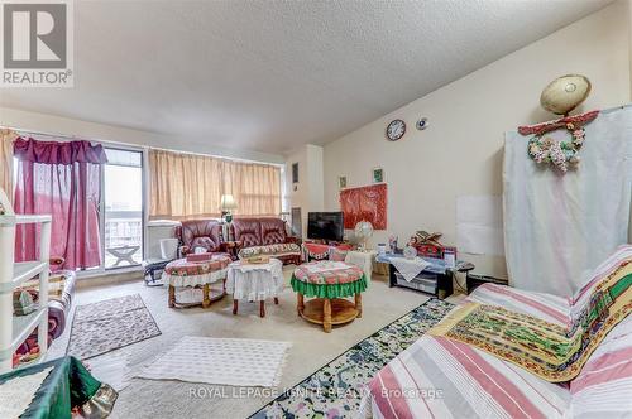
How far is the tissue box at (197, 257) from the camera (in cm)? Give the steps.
Opposite edges: (185, 258), (211, 256)
True size ≈ 31.5 cm
Apparent size = √((211 − 185)² + (258 − 256)²) = 26 px
Focal length ≈ 230 px
Depth = focal length × true size / apparent size = 230 × 31.5 / 26 = 278.7 cm
